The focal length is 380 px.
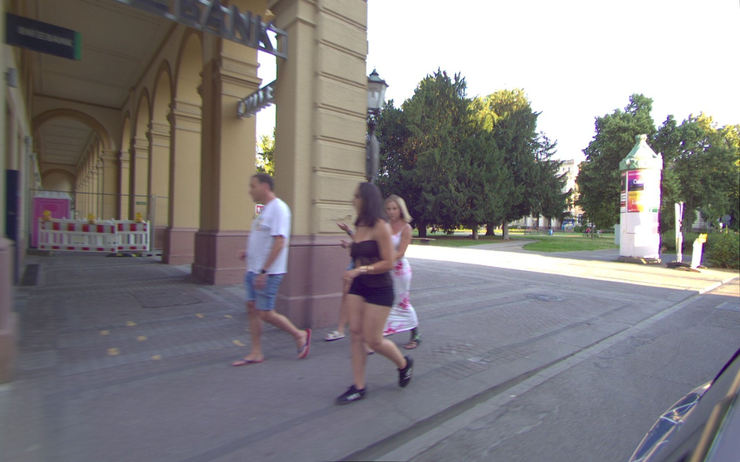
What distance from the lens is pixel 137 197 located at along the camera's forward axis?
1589cm

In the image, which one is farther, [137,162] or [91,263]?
[137,162]

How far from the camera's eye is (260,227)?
3.60m

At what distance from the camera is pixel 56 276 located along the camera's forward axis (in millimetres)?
7978

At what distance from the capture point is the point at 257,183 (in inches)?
145

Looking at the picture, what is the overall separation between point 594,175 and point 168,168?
118 ft

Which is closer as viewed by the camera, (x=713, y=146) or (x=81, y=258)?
(x=81, y=258)

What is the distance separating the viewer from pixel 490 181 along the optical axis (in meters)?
29.9

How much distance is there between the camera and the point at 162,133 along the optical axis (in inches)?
528

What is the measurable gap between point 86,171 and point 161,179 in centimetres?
2079

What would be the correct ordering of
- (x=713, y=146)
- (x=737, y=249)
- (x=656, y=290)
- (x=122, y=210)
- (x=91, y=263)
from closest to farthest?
(x=656, y=290), (x=91, y=263), (x=737, y=249), (x=122, y=210), (x=713, y=146)

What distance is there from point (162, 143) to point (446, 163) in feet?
70.9

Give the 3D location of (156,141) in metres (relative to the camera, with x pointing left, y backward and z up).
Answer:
(7.30, -13.38, 2.85)

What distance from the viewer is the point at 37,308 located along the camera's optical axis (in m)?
5.38

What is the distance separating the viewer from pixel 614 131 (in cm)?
3304

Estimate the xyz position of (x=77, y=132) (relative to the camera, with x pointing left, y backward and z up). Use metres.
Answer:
(18.70, -24.90, 5.91)

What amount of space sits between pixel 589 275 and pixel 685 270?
4.60 meters

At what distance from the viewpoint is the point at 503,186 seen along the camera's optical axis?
30.6 metres

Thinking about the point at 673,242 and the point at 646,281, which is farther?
the point at 673,242

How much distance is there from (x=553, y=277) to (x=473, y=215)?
1939cm

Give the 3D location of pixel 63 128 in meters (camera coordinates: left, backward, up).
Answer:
(18.94, -24.00, 5.90)

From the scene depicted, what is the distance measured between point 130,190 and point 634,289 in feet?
58.5

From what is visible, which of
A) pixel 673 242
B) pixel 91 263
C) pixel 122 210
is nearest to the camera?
pixel 91 263
